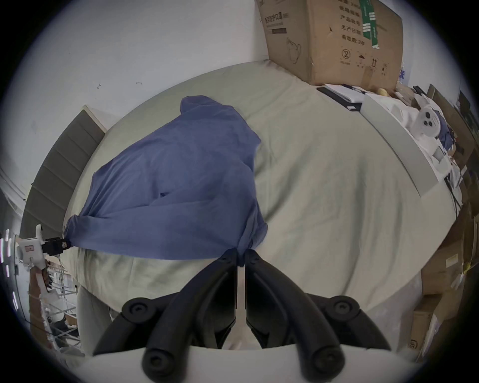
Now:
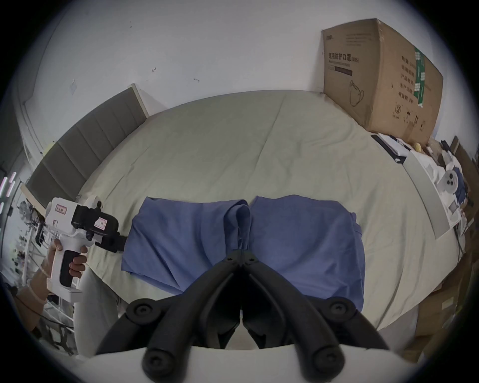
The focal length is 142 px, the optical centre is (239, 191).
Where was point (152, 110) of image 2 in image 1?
[108, 124]
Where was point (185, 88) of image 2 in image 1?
[132, 93]
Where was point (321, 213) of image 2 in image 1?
[220, 193]
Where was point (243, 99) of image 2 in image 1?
[182, 89]
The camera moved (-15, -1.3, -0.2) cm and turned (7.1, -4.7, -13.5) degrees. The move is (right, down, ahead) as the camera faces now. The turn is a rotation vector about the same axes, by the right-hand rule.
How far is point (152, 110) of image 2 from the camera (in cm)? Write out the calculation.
Same point in image 1: (108, 124)
Lens distortion: too large to triangulate
Estimated depth ≈ 101.1 cm
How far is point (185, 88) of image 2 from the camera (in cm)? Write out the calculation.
Same point in image 1: (132, 93)
Lens distortion: too large to triangulate
Estimated depth ≈ 86.4 cm
